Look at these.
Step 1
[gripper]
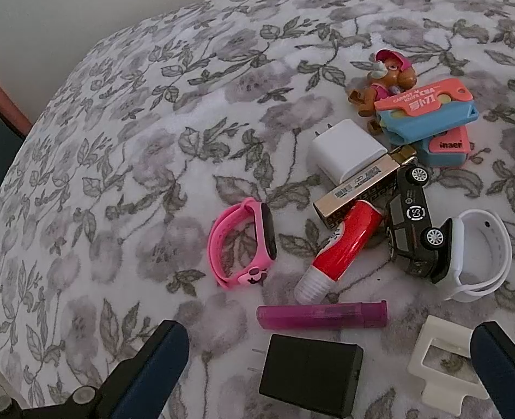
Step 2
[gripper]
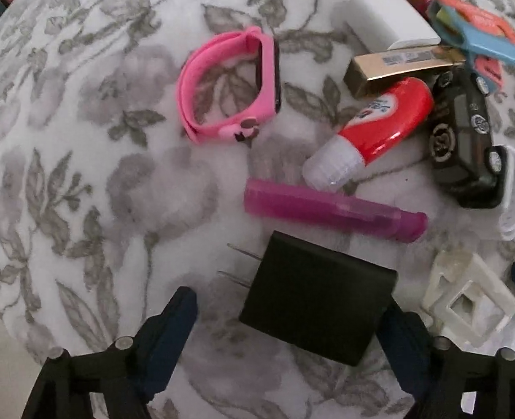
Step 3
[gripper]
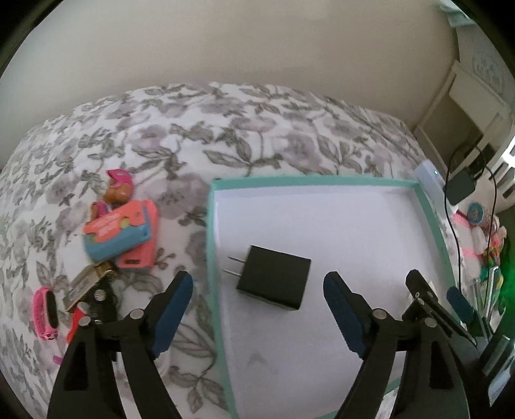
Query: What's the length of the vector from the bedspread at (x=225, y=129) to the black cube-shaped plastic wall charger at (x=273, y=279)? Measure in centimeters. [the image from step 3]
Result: about 20.4 centimetres
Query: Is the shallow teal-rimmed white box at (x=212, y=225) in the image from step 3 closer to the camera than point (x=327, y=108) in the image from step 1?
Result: yes
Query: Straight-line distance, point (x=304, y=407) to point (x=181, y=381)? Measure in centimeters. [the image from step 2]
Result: about 6.7 centimetres
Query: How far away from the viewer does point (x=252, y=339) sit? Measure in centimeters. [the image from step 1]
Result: about 21.3 centimetres
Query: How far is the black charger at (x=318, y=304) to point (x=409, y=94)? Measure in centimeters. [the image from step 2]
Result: about 10.0 centimetres
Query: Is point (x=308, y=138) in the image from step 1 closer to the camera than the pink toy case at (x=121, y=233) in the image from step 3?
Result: no
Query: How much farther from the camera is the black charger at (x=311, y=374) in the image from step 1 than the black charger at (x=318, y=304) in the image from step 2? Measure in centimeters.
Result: 7.6 centimetres
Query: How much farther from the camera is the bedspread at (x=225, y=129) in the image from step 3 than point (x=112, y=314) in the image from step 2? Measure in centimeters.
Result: 12.7 centimetres
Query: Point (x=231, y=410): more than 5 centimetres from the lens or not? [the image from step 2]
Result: yes
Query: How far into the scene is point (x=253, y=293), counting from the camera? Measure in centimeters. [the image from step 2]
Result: about 9.0 centimetres
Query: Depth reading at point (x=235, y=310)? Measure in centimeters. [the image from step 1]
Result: about 22.8 centimetres
